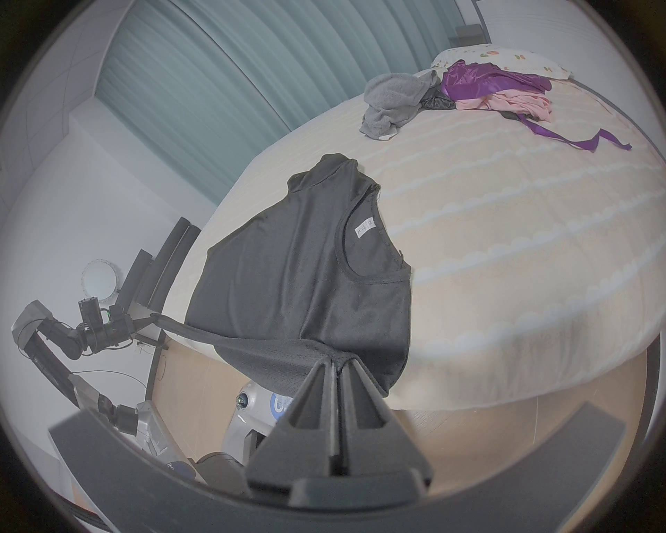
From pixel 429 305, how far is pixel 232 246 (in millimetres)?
518

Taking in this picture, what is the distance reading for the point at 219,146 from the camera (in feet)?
5.05

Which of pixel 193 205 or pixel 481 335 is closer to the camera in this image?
pixel 481 335

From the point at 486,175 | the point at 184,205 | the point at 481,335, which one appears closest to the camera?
the point at 481,335

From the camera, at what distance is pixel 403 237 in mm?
218

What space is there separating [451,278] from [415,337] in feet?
0.23

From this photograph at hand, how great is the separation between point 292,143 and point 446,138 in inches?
32.92

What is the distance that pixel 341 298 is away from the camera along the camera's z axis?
21.4cm

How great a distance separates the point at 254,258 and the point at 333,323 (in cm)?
26.1

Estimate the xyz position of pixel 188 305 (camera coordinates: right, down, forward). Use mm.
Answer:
(-485, 132, 498)

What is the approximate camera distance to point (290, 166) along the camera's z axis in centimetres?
60.7

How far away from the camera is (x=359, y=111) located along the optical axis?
614 millimetres

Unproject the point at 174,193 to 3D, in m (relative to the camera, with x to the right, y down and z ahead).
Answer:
(-2.069, -0.953, 1.787)

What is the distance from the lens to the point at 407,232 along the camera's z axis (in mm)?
218

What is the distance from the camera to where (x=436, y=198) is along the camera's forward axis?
217mm

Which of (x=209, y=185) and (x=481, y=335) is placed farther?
(x=209, y=185)

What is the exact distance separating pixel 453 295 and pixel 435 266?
3.7 centimetres

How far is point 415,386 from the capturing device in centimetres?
13.8

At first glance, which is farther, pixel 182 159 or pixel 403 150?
pixel 182 159

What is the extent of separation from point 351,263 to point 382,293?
63 mm

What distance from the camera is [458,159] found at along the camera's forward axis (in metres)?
0.23

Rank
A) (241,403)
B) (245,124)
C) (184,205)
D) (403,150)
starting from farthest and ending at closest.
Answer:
(184,205), (245,124), (241,403), (403,150)

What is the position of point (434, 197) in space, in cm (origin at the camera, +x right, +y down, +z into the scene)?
(14.2, -9.6, 22.0)
